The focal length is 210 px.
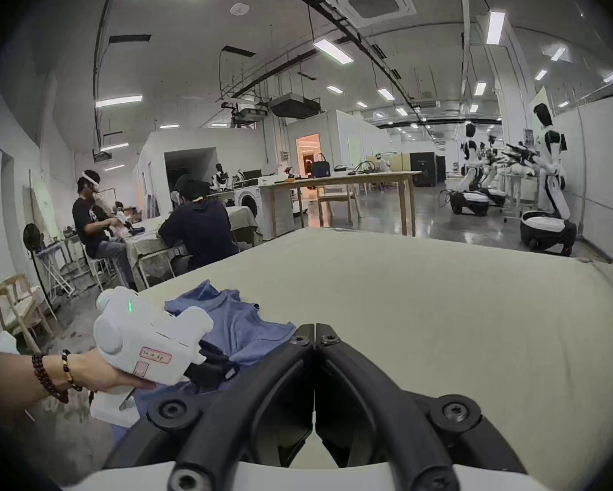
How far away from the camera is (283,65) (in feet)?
12.052

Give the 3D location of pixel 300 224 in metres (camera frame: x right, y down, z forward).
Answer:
(-0.099, -0.346, 3.369)

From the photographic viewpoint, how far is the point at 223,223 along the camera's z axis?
1.348m

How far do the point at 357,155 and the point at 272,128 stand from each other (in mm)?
3445

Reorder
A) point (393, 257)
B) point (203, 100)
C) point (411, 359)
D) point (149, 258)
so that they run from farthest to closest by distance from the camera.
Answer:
point (203, 100)
point (149, 258)
point (393, 257)
point (411, 359)

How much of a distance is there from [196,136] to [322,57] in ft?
17.002

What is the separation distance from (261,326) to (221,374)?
0.184m

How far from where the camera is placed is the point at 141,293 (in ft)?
2.078

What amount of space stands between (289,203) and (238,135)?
222.69 inches

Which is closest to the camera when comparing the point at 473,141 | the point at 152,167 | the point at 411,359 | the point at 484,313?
the point at 411,359

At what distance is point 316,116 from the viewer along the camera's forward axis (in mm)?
6509

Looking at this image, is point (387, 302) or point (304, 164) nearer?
point (387, 302)

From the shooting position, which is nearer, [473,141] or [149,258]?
[149,258]

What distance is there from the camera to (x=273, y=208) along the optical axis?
2543mm

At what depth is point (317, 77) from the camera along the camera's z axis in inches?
249.93

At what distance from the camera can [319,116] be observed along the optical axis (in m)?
6.456

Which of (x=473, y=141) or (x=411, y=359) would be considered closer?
(x=411, y=359)

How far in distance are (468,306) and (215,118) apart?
868.1 cm

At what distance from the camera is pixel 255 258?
0.886 m

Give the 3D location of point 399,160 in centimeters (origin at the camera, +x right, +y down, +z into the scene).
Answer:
(343.4, -316.6, 674.1)

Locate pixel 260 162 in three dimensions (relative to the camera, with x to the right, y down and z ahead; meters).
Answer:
(-1.813, -3.221, 7.476)

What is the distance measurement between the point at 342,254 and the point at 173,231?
1145mm

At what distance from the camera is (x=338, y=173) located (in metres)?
2.034
